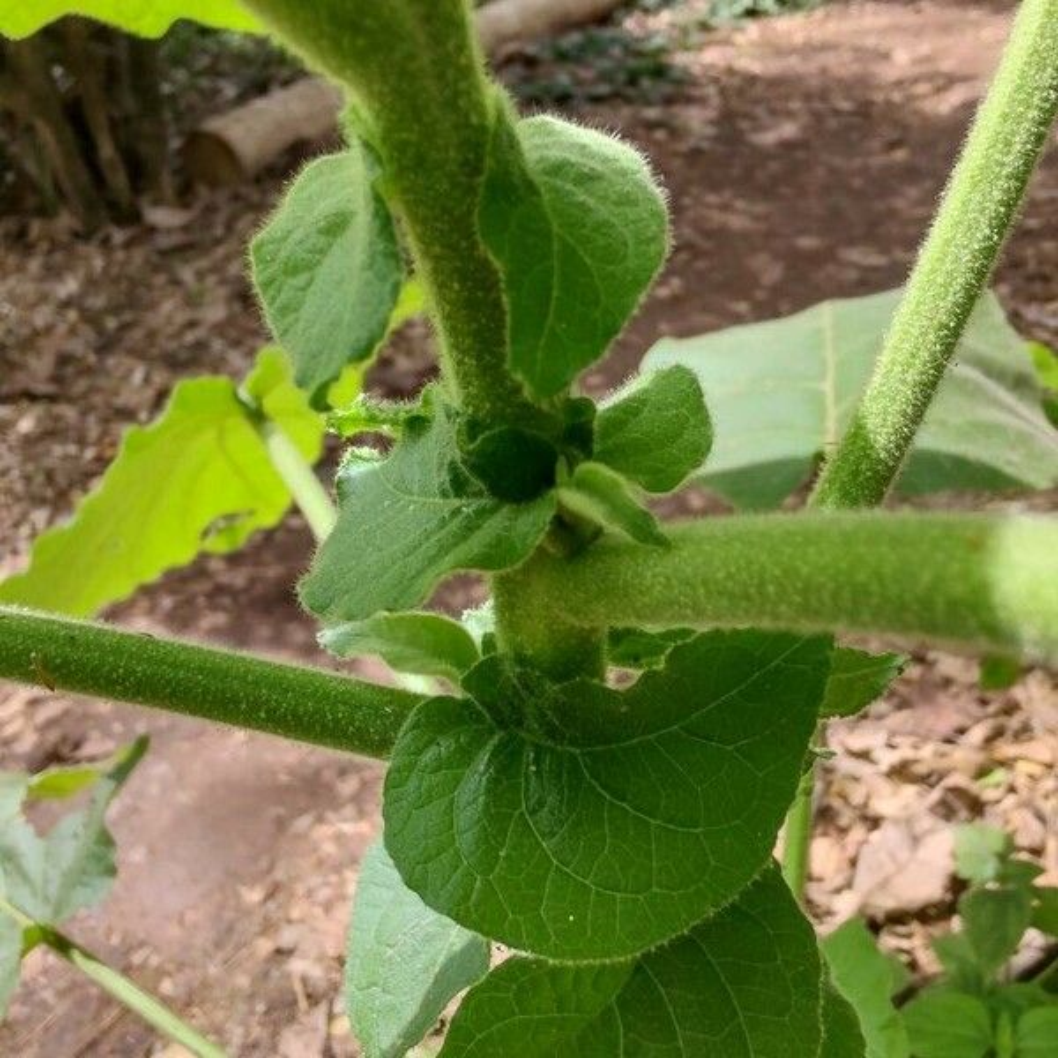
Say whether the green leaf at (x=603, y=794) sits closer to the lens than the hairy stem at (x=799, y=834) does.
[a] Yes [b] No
[a]
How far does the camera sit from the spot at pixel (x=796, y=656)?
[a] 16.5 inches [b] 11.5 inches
[a]
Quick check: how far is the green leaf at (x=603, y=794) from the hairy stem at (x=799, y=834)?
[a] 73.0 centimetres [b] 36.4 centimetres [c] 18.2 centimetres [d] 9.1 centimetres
[c]
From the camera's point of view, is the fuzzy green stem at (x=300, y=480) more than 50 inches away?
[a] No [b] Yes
[a]
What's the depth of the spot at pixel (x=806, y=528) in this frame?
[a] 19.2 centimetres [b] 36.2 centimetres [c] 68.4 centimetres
[b]
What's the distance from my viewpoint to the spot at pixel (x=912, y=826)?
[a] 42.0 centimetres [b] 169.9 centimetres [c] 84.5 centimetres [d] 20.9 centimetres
[c]
